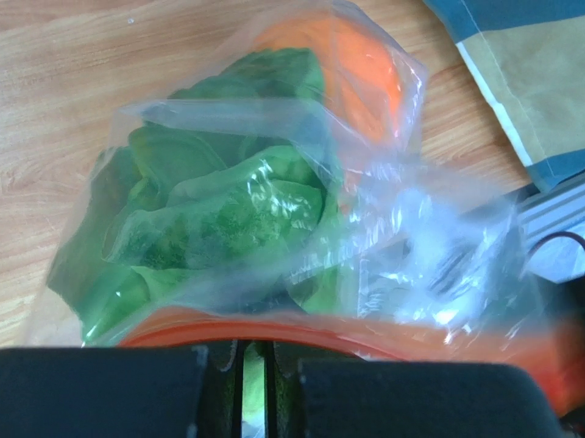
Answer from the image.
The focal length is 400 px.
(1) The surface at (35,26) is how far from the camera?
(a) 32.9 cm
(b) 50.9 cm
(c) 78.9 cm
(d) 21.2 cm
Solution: (d) 21.2 cm
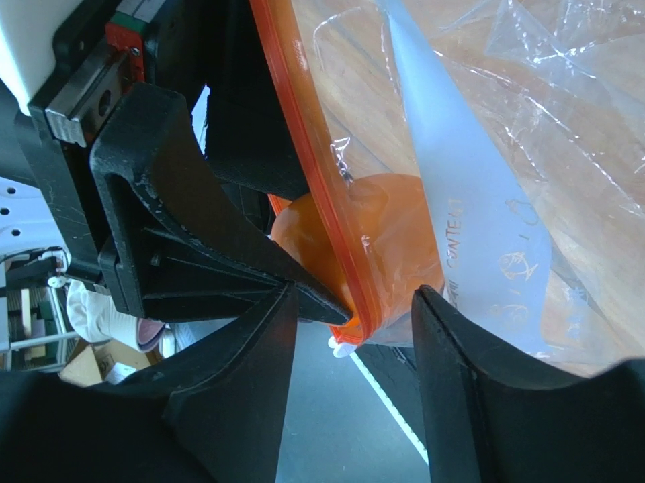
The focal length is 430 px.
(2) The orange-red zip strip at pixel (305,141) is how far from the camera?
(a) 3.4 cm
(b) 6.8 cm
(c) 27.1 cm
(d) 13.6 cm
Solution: (d) 13.6 cm
